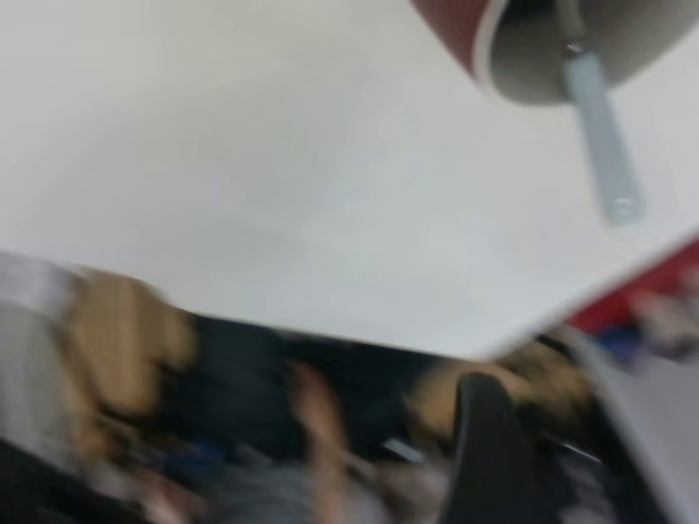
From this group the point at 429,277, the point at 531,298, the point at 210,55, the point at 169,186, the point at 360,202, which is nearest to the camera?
the point at 210,55

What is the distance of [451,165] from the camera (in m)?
0.420

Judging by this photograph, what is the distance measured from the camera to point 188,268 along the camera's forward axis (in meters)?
0.422

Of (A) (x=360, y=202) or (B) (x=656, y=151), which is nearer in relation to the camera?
(A) (x=360, y=202)

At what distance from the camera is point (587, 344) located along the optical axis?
152.6 cm

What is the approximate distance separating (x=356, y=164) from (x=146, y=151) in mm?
119

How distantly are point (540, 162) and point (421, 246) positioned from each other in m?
0.103

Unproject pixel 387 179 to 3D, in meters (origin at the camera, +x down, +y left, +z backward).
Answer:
(-0.056, -0.019, -0.412)

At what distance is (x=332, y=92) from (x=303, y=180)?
6.6 centimetres

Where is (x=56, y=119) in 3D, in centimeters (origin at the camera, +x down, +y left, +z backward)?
(-6.6, 13.1, -29.4)

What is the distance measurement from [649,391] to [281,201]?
124.1 cm

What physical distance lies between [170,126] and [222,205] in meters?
0.071

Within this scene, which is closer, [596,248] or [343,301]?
[343,301]

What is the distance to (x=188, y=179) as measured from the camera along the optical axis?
354mm

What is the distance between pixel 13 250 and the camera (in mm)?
357

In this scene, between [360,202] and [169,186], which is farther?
[360,202]

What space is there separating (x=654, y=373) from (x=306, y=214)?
47.29 inches

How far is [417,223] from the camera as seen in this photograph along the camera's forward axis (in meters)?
0.464

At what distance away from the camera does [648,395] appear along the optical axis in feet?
4.628

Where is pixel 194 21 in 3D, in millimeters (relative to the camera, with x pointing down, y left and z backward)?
(-102, 66, -275)

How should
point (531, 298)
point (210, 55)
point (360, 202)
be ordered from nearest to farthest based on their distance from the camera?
point (210, 55), point (360, 202), point (531, 298)

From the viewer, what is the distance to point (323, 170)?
1.262ft

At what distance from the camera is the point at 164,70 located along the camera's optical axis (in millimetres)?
291
